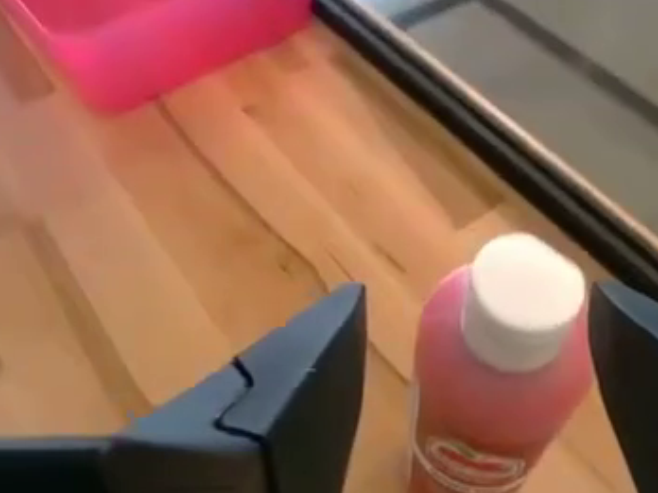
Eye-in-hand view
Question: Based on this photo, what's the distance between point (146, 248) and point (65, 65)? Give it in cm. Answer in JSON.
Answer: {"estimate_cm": 12}

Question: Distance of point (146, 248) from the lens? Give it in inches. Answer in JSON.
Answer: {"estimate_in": 14}

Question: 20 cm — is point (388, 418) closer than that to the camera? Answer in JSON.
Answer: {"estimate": false}

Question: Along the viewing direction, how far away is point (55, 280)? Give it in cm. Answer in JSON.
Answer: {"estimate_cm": 35}

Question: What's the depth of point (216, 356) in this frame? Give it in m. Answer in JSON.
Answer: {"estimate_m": 0.31}

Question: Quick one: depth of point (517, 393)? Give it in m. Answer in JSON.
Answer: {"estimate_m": 0.15}

